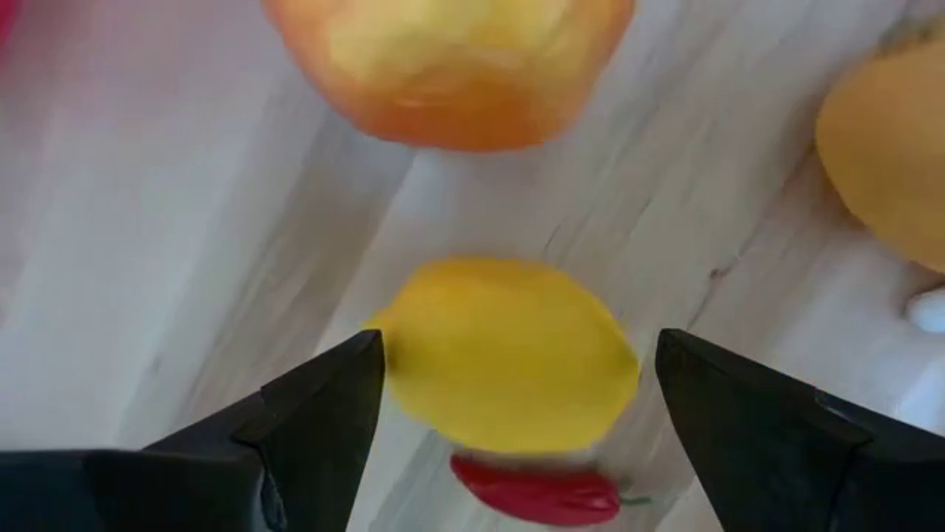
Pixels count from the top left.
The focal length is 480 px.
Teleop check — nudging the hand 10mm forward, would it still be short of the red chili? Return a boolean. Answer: true
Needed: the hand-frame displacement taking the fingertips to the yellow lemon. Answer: left: 3mm / up: 2mm / back: 2mm
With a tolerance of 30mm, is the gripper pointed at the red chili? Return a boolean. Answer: false
